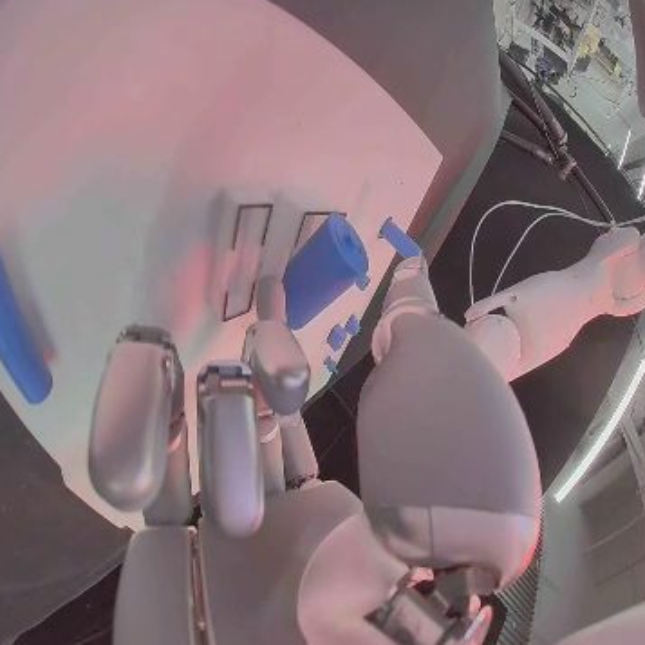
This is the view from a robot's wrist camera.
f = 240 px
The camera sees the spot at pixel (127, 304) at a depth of 0.09 m.
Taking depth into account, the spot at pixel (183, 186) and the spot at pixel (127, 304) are 0.05 m apart.
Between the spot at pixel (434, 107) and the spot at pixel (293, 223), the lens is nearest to the spot at pixel (293, 223).
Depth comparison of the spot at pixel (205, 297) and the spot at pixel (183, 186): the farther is the spot at pixel (205, 297).
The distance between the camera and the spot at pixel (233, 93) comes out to 0.07 m.
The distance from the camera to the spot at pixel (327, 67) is 0.09 m.
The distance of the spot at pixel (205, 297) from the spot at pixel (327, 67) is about 0.11 m.
